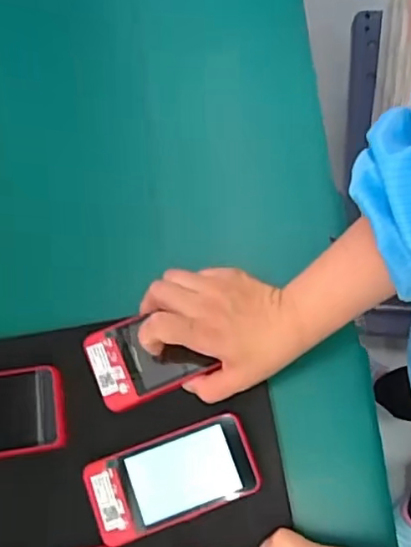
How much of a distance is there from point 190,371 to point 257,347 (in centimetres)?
6.8

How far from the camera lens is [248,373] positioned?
0.422 m

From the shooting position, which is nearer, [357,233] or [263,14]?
[357,233]

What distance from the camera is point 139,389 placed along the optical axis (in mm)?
444

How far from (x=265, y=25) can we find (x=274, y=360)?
746 mm

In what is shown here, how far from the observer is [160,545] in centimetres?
41.7

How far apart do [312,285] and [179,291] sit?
0.317ft

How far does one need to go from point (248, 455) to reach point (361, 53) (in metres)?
1.050

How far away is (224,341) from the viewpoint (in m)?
0.411

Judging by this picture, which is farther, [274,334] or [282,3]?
[282,3]

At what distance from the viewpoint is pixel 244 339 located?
1.346 feet

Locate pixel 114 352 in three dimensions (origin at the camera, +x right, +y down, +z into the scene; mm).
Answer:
(-68, 61, 452)

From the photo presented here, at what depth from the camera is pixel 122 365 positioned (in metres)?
0.449

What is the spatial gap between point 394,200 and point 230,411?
0.199 metres

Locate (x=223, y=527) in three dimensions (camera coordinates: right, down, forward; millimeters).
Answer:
(13, 190, 423)

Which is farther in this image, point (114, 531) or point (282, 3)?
point (282, 3)

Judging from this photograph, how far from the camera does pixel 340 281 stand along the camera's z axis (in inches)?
15.63

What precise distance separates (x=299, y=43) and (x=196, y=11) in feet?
0.568

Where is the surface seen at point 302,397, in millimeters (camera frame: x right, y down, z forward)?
(79, 101, 464)

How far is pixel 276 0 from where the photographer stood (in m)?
0.992

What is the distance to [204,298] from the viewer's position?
428 millimetres
